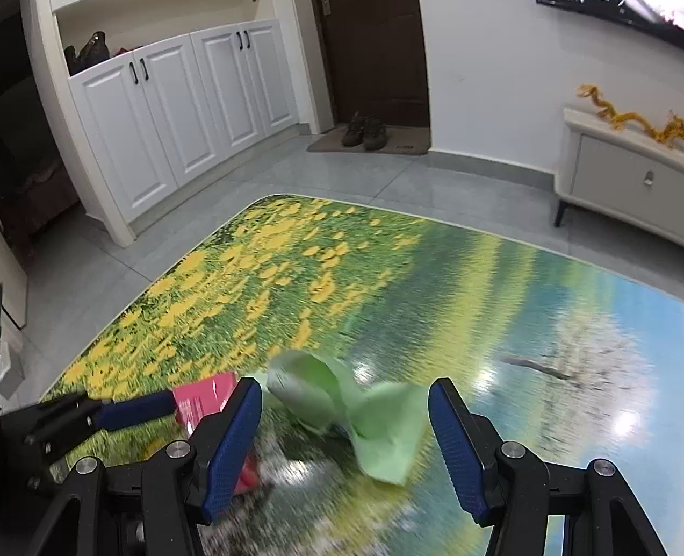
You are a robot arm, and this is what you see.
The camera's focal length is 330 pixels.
What's the z-distance of pixel 458,361 from the camera? I need it in mm. Just the number.
Answer: 193
Is pixel 546,108 less than 2000 millimetres away from where the picture was taken?
Answer: yes
How far from pixel 458,361 is pixel 384,85? I need it in mm. Just the number.
Answer: 2204
Let me know the depth of pixel 384,85. I need it in mm. Just the number.
Answer: 1934
I'd like the distance from the camera to pixel 244,130. I need it in mm. Just the number.
Answer: 1890
From the camera, how far is pixel 273,433? I need it in mm. Just the number.
Answer: 175
how much further is pixel 227,133 than pixel 268,278 from the cam
I need it in mm. Just the number.
Answer: 1507
